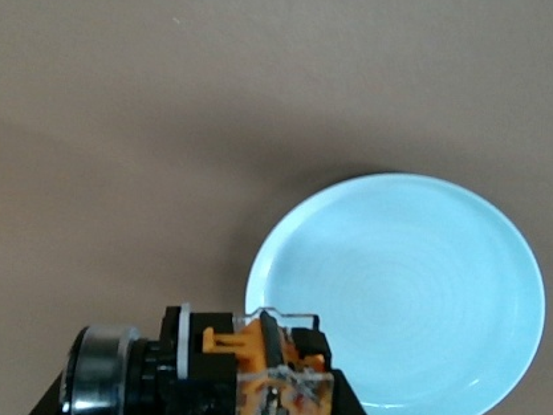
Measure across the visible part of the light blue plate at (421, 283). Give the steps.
True size ≈ 17.8 cm
Opposite edges: (305, 201), (515, 385)
Size in pixels = sqrt((515 - 305)^2 + (385 - 201)^2) = 279 px
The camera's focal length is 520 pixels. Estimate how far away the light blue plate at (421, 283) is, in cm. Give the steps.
Distance from the camera = focal length * true size / size in pixels = 520 * 17.8 / 279 = 33.2 cm
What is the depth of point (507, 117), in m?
0.302
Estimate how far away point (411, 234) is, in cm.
32.5
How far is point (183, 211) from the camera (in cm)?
34.7
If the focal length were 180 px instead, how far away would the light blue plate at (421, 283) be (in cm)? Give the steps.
Distance from the camera = focal length * true size / size in pixels = 180 * 17.8 / 279 = 11.5 cm
